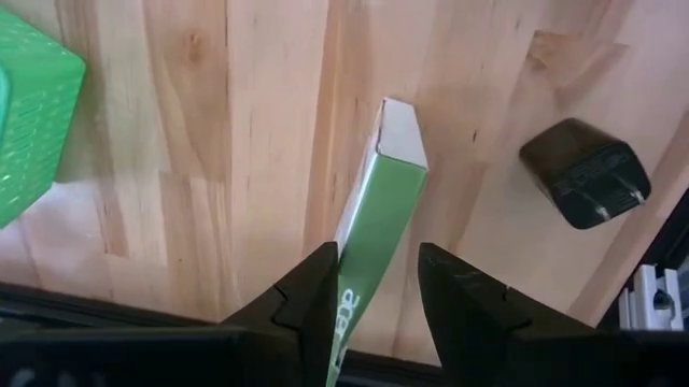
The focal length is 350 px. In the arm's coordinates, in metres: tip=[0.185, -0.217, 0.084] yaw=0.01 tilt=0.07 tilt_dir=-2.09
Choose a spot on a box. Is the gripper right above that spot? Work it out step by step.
Box: pixel (379, 204)
Where the gripper would land: (379, 257)
Error right in the picture ≈ -0.001 m
Error up in the picture ≈ 0.021 m
Picture right, in the arm's axes = (cos(yaw), sin(yaw)) = (cos(0.01), sin(0.01)) = (1.000, 0.010)
Picture up, in the arm's axes = (-sin(yaw), cos(yaw)) = (-0.010, 1.000)
Move = error right × picture right + error up × picture up = -0.001 × (1.000, 0.010) + 0.021 × (-0.010, 1.000) = (-0.001, 0.021) m
Goal = tip + move = (0.185, -0.217) + (-0.001, 0.021) = (0.184, -0.196) m
Distance to move = √((-0.001)² + 0.021²) = 0.021 m
Lined up (within 0.02 m)? 0.021 ≥ 0.02, so no
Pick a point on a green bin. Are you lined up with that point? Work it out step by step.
Green bin: pixel (26, 128)
Where the gripper would land: (379, 257)
Error right in the picture ≈ -0.153 m
Error up in the picture ≈ 0.030 m
Picture right, in the arm's axes = (cos(yaw), sin(yaw)) = (cos(0.01), sin(0.01)) = (1.000, 0.010)
Picture up, in the arm's axes = (-sin(yaw), cos(yaw)) = (-0.010, 1.000)
Move = error right × picture right + error up × picture up = -0.153 × (1.000, 0.010) + 0.030 × (-0.010, 1.000) = (-0.153, 0.028) m
Goal = tip + move = (0.185, -0.217) + (-0.153, 0.028) = (0.032, -0.189) m
Distance to move = √((-0.153)² + 0.028²) = 0.156 m
Lined up (within 0.02 m)? 0.156 ≥ 0.02, so no
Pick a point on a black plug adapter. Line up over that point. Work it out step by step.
Black plug adapter: pixel (587, 171)
Where the gripper would land: (379, 257)
Error right in the picture ≈ 0.078 m
Error up in the picture ≈ 0.018 m
Picture right, in the arm's axes = (cos(yaw), sin(yaw)) = (cos(0.01), sin(0.01)) = (1.000, 0.010)
Picture up, in the arm's axes = (-sin(yaw), cos(yaw)) = (-0.010, 1.000)
Move = error right × picture right + error up × picture up = 0.078 × (1.000, 0.010) + 0.018 × (-0.010, 1.000) = (0.078, 0.019) m
Goal = tip + move = (0.185, -0.217) + (0.078, 0.019) = (0.263, -0.198) m
Distance to move = √(0.078² + 0.019²) = 0.080 m
Lined up to begin with (within 0.02 m)? 0.080 ≥ 0.02, so no
